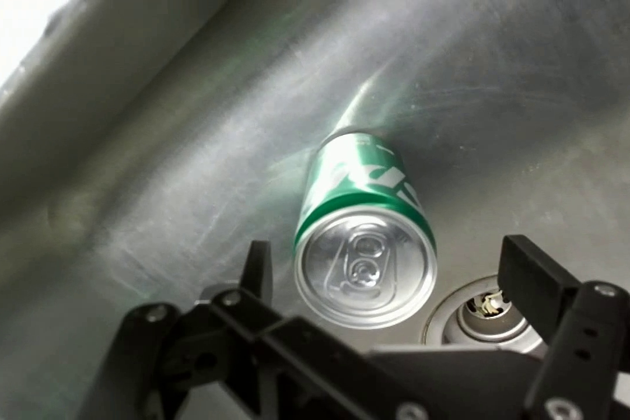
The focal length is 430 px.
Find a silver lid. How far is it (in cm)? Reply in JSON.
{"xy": [364, 251], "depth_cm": 16.1}
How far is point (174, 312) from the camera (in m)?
0.110
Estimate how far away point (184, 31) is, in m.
0.200
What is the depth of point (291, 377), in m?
0.088
